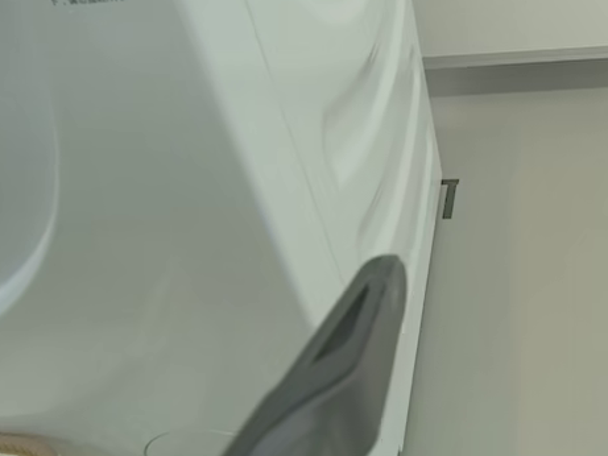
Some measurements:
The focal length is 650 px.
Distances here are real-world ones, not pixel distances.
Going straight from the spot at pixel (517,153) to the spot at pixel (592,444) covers 51.7 cm.
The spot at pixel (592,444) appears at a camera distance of 51.9 cm.
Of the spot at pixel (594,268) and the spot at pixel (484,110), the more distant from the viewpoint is the spot at pixel (484,110).
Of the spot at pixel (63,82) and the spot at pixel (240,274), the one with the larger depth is the spot at pixel (240,274).
